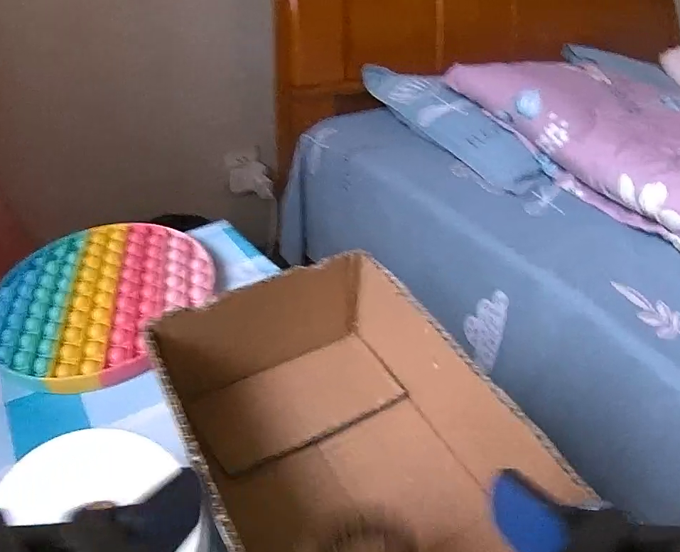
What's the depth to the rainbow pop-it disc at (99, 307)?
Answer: 36.9 centimetres
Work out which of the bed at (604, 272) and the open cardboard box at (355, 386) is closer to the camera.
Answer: The open cardboard box
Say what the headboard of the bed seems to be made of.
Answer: The headboard seems to be made of wood.
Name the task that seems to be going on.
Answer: Possibly putting items into or taking them out of a box
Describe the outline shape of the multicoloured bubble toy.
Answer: Round, like a disc
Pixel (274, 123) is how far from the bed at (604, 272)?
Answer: 82.1 centimetres
